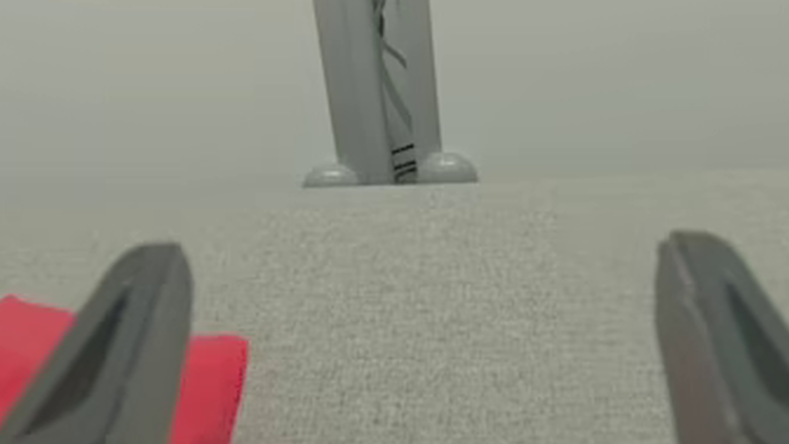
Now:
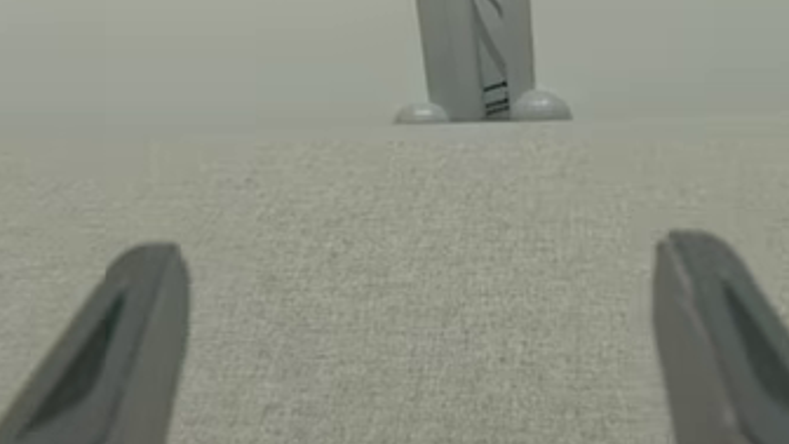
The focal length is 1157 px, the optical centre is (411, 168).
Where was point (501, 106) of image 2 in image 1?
[408, 169]
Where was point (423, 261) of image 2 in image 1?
[306, 325]
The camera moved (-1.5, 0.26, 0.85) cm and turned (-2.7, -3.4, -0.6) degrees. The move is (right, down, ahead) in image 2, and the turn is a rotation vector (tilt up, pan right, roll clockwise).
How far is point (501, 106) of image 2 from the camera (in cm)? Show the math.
Match in image 1: (408, 169)
Lens distortion: small
Without the rotation = (408, 169) rotated by (2.7, 3.4, 0.6) degrees = (477, 115)
Parallax in x = 477 - 501 = -24 px
Pixels from centre = 477 - 411 = 66 px
Depth = (focal length · move right - pixels from centre · move ahead) / parallax = (1157 · (-1.5) - 66 · 0.85) / (-24) = (-1735.5 - 56.1) / (-24) = -1791.6 / (-24) = 74.6 cm
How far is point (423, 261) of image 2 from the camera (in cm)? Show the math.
Match in image 1: (306, 325)
Lens distortion: small
Without the rotation = (306, 325) rotated by (2.7, 3.4, 0.6) degrees = (374, 269)
Parallax in x = 374 - 423 = -49 px
Pixels from centre = 374 - 411 = -37 px
Depth = (focal length · move right - pixels from centre · move ahead) / parallax = (1157 · (-1.5) - (-37) · 0.85) / (-49) = (-1735.5 - (-31.45)) / (-49) = -1704.05 / (-49) = 34.8 cm
